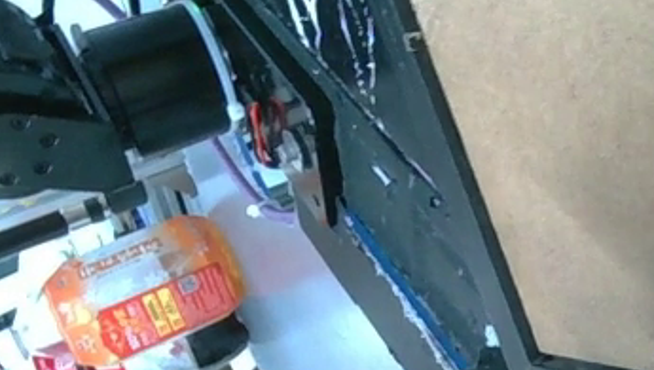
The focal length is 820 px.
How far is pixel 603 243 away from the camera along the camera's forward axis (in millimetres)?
156

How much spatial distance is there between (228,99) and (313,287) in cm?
13.4

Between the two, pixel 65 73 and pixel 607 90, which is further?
pixel 65 73

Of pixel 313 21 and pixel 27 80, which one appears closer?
pixel 313 21

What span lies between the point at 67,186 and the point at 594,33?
28.4 centimetres

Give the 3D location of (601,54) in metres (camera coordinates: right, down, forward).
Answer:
(0.046, -0.022, 0.137)

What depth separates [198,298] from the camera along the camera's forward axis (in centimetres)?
72.0

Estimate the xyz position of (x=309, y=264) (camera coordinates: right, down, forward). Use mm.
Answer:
(-8, 45, 461)

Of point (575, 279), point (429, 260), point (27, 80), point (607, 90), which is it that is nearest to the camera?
point (607, 90)

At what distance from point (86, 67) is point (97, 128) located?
1.36 inches

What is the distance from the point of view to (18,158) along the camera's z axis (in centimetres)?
35.6

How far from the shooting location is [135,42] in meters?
0.387

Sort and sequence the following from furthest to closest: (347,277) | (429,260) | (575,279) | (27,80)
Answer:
1. (347,277)
2. (27,80)
3. (429,260)
4. (575,279)

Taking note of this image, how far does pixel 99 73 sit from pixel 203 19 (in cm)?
5.1

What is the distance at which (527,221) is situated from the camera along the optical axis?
0.181 meters

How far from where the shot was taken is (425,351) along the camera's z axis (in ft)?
1.050

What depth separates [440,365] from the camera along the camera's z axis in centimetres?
30.9

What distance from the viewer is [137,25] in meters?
0.394

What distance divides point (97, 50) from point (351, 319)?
16.8cm

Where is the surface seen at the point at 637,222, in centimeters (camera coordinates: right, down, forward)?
(5.6, 0.6, 14.3)

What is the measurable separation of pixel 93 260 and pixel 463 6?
0.608 meters

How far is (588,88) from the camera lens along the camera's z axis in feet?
0.470

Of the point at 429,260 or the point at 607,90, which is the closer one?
the point at 607,90
